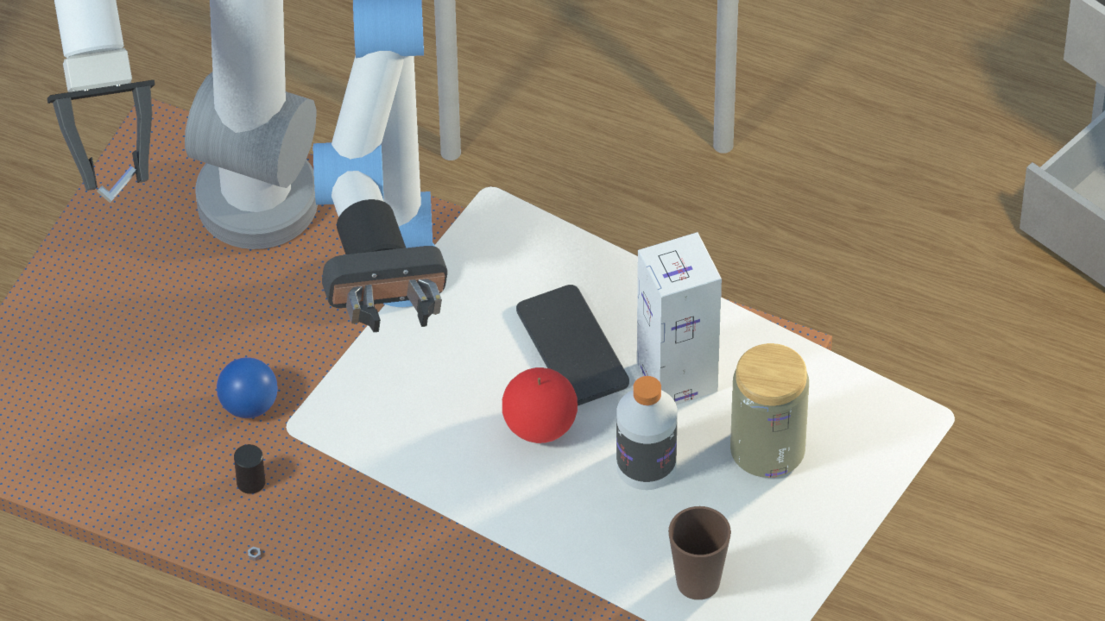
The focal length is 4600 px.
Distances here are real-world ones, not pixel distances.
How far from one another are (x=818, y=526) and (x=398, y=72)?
2.187 ft

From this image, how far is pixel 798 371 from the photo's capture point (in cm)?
490.1

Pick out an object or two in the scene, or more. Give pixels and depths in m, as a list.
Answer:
- hex key (117, 186): 4.778 m
- cup (698, 550): 4.903 m

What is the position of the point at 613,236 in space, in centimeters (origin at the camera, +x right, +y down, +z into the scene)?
(8.4, -10.1, 632.0)

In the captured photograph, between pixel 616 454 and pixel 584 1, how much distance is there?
171.4 centimetres

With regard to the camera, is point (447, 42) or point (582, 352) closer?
point (582, 352)

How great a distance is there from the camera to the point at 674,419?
4.918m

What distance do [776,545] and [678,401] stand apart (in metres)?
0.216

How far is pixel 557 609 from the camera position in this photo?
489.1 cm

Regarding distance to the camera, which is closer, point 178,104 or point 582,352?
point 582,352

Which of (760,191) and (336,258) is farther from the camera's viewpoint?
(760,191)

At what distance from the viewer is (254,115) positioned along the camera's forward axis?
5.059 m

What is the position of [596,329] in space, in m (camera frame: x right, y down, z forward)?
(0.048, 0.022, 5.110)

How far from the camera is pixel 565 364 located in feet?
16.669

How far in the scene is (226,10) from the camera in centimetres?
494.8

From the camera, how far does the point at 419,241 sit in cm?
506.5

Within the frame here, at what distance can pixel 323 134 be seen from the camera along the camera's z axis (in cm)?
643.7

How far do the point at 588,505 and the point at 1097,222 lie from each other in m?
1.406
